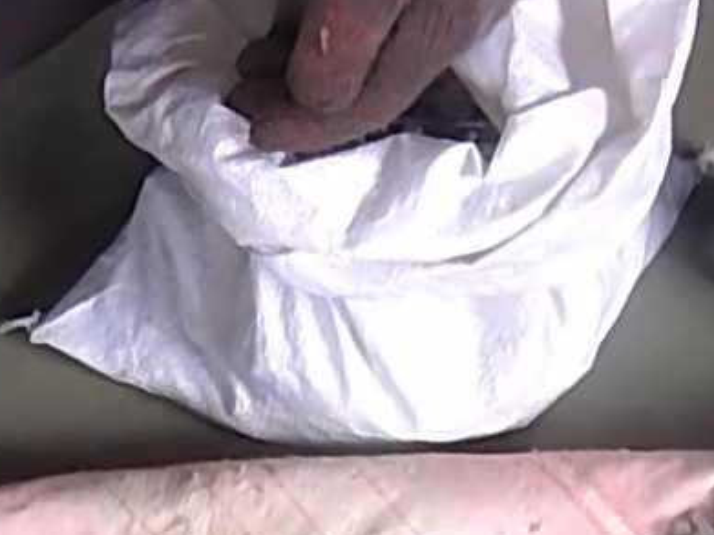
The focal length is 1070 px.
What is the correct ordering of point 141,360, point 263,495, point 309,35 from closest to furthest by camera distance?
point 309,35, point 263,495, point 141,360

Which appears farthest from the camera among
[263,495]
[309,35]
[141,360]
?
[141,360]

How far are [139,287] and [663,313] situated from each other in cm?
27.3

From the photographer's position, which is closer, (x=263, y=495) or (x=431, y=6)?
(x=431, y=6)

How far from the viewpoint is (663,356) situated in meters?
0.56

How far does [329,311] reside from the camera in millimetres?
462

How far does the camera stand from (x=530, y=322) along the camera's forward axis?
45.3cm

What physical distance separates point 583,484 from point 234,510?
15.4 centimetres

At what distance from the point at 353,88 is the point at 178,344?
215 millimetres

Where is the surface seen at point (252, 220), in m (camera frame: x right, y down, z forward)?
(-0.039, -0.018, 0.404)

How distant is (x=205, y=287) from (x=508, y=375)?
0.16m

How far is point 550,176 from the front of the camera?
1.267 ft

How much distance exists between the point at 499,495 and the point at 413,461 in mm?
41

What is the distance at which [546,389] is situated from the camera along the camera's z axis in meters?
0.49

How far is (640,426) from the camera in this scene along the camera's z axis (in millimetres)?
528

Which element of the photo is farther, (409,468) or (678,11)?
(409,468)

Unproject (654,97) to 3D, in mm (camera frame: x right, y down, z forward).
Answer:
(108, -62, 384)

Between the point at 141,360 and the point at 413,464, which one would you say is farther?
the point at 141,360

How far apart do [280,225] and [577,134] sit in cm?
11.5

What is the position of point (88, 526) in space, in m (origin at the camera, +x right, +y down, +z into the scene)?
(-0.118, 0.113, 0.483)

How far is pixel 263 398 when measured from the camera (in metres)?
0.51

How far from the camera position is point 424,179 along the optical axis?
0.39 m

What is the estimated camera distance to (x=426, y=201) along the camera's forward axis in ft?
1.27
